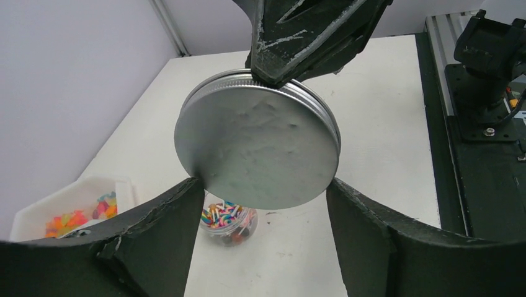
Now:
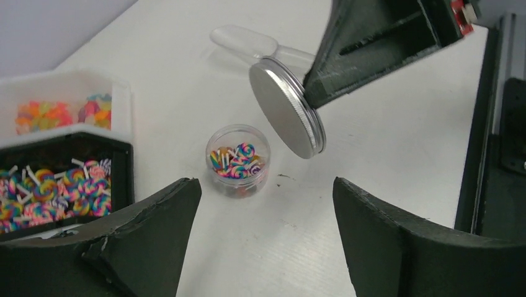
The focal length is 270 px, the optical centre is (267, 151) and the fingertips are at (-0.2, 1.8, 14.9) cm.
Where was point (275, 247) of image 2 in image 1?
[277, 279]
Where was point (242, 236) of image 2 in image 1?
[246, 278]
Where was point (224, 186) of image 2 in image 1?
[220, 237]
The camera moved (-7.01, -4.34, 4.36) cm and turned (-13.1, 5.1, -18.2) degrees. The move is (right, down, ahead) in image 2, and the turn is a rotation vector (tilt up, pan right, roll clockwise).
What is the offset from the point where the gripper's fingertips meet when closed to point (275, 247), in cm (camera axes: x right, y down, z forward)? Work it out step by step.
Match in image 1: (277, 279)
Lens distortion: small
With the camera's turn undone = (277, 279) rotated by (13.1, -5.1, 18.2) degrees = (225, 205)
Disparity in x = 225 - 275 = -50 px
Pixels from centre = 225 - 267 = -42 px
Depth = (focal length · move right - pixels from centre · move ahead) / disparity = (270 · (-7.01) - (-42) · 4.36) / (-50) = (-1892.7 - (-183.12)) / (-50) = -1709.58 / (-50) = 34.2 cm
Right of the camera = (x - centre x) · depth / focal length = (275 - 267) · 34.2 / 270 = 1.0 cm
Down from the camera = (y - centre y) · depth / focal length = (247 - 151) · 34.2 / 270 = 12.2 cm
Offset = (right, down, depth) - fingertips = (1.0, 12.2, 34.2) - (-0.2, 1.8, 14.9) = (1.2, 10.4, 19.3) cm
Between the fingers? no
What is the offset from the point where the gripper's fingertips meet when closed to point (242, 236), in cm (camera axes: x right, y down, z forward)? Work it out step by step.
Match in image 1: (246, 278)
Lens distortion: small
With the camera's turn undone = (246, 278) rotated by (13.1, -5.1, 18.2) degrees = (197, 196)
Disparity in x = 197 - 242 = -45 px
Pixels from centre = 197 - 267 = -70 px
Depth = (focal length · move right - pixels from centre · move ahead) / disparity = (270 · (-7.01) - (-70) · 4.36) / (-45) = (-1892.7 - (-305.2)) / (-45) = -1587.5 / (-45) = 35.3 cm
Right of the camera = (x - centre x) · depth / focal length = (242 - 267) · 35.3 / 270 = -3.3 cm
Down from the camera = (y - centre y) · depth / focal length = (236 - 151) · 35.3 / 270 = 11.1 cm
Offset = (right, down, depth) - fingertips = (-3.3, 11.1, 35.3) - (-0.2, 1.8, 14.9) = (-3.1, 9.3, 20.4) cm
Between the fingers? no
